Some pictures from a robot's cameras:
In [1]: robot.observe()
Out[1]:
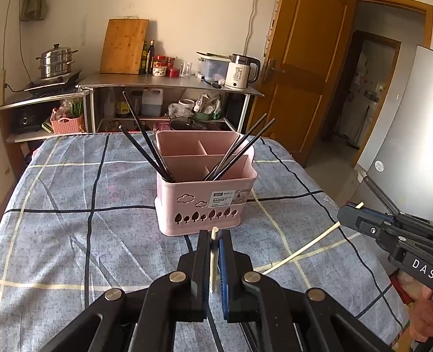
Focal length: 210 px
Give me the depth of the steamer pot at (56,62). Approx. 0.865m
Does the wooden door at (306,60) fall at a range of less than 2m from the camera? Yes
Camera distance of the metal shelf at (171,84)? Approx. 1.151m
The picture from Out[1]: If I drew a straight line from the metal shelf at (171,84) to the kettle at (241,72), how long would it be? Approx. 0.446m
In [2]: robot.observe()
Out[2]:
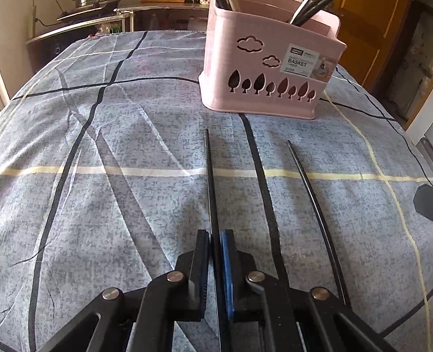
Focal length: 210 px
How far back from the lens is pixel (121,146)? Approx. 0.164m
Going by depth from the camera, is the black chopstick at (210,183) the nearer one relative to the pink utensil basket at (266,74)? Yes
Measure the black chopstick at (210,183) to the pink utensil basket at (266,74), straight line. Approx. 0.130m
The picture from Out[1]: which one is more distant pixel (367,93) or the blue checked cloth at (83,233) Pixel (367,93)
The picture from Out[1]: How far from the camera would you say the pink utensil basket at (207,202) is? Approx. 0.314m
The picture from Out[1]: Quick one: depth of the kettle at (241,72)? Approx. 1.208m
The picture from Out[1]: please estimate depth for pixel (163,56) Approx. 1.348m
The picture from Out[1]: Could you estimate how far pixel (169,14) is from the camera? Approx. 1.185m
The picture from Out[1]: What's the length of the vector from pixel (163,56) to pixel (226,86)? Approx. 0.555m
